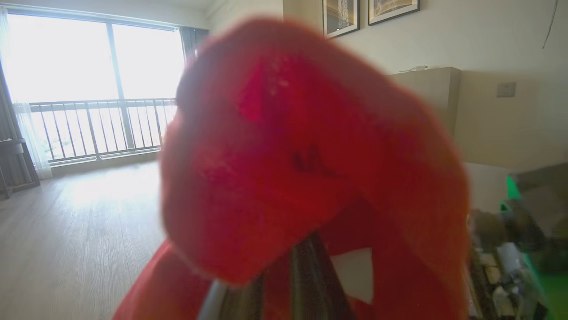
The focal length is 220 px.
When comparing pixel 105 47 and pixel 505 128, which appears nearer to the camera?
pixel 505 128

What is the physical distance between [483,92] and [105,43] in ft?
13.430

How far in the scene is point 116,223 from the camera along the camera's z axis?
1399 mm

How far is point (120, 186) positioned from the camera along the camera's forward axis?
210.8 centimetres

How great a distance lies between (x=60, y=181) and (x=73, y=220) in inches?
55.51

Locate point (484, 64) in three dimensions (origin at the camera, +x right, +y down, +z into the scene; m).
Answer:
(1.277, -0.567, 1.314)

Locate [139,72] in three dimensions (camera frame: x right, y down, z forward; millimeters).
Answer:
(-2072, -1190, 3128)

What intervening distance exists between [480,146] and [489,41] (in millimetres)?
653

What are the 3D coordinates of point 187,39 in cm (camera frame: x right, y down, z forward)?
(-146.3, -177.3, 333.9)

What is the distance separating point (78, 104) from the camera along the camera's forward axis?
273.7cm

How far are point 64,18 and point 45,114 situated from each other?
1209 mm

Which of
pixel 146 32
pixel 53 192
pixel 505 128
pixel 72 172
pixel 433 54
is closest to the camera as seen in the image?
pixel 505 128

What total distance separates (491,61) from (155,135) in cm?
385.2

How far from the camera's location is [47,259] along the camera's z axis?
3.412 feet

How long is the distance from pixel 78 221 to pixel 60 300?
828 mm

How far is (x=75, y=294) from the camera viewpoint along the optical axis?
0.822 m

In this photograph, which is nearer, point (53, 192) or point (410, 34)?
point (410, 34)

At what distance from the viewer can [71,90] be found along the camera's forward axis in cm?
267.8

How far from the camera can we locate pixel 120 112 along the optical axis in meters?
3.053

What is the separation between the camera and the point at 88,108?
2812mm

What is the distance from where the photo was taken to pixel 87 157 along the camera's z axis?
111.58 inches

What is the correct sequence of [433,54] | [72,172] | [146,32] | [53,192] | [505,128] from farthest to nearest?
[146,32] → [72,172] → [53,192] → [433,54] → [505,128]

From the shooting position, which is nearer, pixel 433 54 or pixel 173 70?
pixel 433 54
